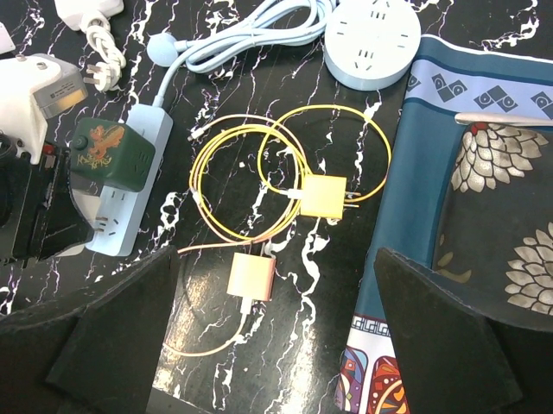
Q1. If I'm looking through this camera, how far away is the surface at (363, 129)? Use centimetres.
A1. Approximately 37.3 cm

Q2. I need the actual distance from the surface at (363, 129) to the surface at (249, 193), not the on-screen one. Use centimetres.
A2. Approximately 14.4 cm

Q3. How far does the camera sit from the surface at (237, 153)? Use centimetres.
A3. Approximately 38.9 cm

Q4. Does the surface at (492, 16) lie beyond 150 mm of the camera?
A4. Yes

